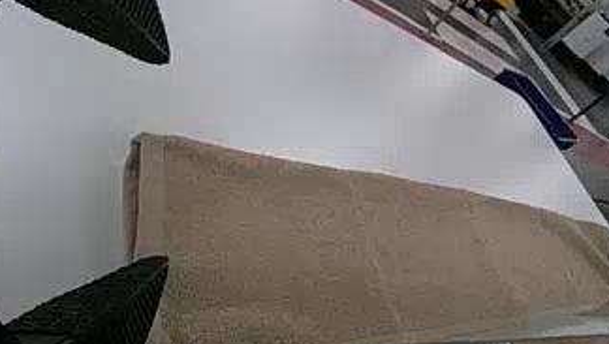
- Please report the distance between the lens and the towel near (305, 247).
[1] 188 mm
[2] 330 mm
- 2
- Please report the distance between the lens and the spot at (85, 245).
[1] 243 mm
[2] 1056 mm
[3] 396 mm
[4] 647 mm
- 1
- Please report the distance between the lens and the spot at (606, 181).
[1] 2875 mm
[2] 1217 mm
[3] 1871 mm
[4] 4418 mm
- 4
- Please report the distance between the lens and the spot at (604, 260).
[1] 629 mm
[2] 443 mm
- 1
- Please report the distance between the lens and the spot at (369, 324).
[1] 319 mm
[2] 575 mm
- 1
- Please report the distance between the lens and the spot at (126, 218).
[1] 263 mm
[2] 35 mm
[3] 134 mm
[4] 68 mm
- 1
